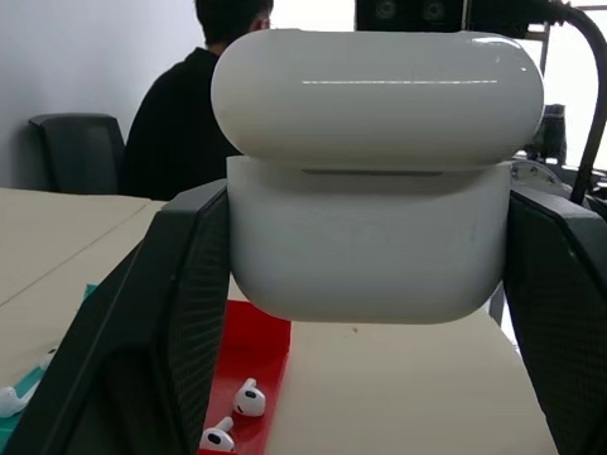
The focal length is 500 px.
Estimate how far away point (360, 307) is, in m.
0.087
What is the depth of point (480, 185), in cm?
8.3
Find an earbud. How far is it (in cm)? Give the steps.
Pixel: (250, 401)
Edge pixels: (249, 378), (249, 416)
Size in the image = 416 - 378 = 38 px
Physical size ~ 2.4 cm
Distance = focal length * physical size / size in the image = 500 * 2.4 / 38 = 31.6 cm
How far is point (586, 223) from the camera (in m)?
0.073
